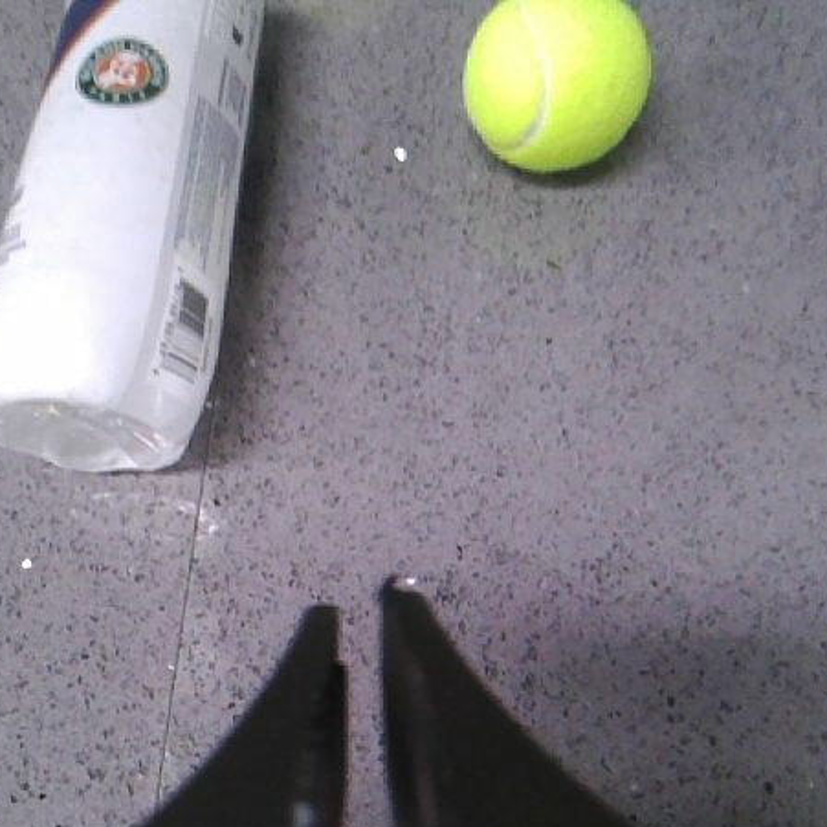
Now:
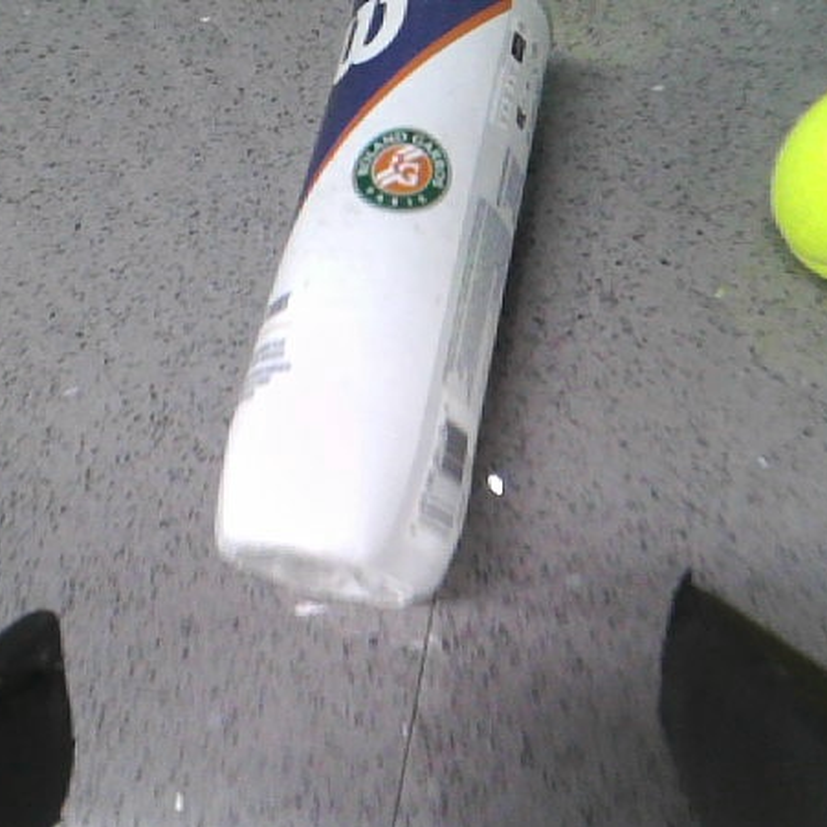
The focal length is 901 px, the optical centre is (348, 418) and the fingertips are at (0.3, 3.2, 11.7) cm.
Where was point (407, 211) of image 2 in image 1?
[128, 105]
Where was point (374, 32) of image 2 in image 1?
out of view
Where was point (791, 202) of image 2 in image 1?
[477, 97]
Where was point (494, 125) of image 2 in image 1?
[209, 37]
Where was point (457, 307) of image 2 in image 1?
[184, 186]
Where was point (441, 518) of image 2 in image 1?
[184, 366]
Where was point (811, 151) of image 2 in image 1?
[487, 50]
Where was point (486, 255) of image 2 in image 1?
[211, 146]
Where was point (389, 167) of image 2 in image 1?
[110, 71]
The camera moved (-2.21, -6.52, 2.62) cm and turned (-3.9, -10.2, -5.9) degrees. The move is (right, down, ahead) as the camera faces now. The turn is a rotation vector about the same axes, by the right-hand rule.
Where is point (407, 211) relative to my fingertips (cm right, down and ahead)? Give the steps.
Match in image 1: (128, 105)
Lens distortion: small
Without the rotation = (128, 105) rotated by (3.9, 10.2, 5.9) degrees = (325, 30)
Shift in y = 30 - 211 = -181 px
Pixels from centre = 30 - 418 = -388 px
Depth = (focal length · move down - pixels from centre · move ahead) / shift = (901 · (-6.52) - (-388) · 2.62) / (-181) = (-5874.52 - (-1016.56)) / (-181) = -4857.96 / (-181) = 26.8 cm
Right of the camera = (x - centre x) · depth / focal length = (407 - 348) · 26.8 / 901 = 1.8 cm
Down from the camera = (y - centre y) · depth / focal length = (211 - 418) · 26.8 / 901 = -6.2 cm
From the fingertips = (right, down, depth) - fingertips = (1.8, -6.2, 26.8) - (0.3, 3.2, 11.7) = (1.5, -9.4, 15.1) cm
Between the fingers? no
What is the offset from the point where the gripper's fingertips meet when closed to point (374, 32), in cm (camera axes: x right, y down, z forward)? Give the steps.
Match in image 1: out of view, so can't triangulate
Depth ≈ 30.2 cm
Right of the camera = (x - centre x) · depth / focal length = (374 - 348) · 30.2 / 901 = 0.9 cm
Down from the camera = (y - centre y) · depth / focal length = (32 - 418) · 30.2 / 901 = -12.9 cm
From the fingertips = (right, down, depth) - fingertips = (0.9, -12.9, 30.2) - (0.3, 3.2, 11.7) = (0.6, -16.1, 18.5) cm
Between the fingers? no
